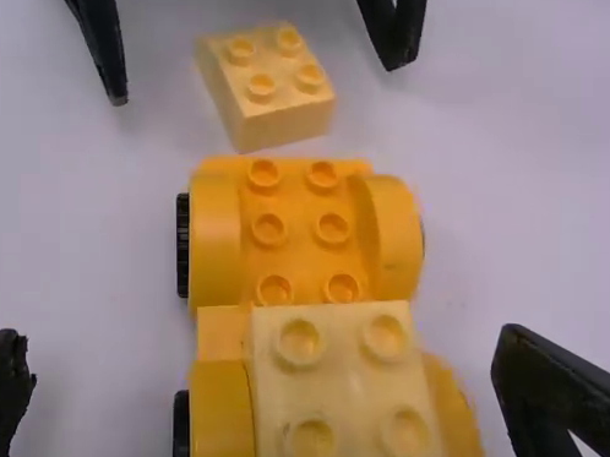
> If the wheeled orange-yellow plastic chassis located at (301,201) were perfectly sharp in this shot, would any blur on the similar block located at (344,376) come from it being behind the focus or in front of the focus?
in front of the focus
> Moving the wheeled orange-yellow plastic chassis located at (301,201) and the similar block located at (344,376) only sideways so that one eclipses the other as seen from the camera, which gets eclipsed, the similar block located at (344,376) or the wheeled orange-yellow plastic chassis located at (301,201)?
the wheeled orange-yellow plastic chassis
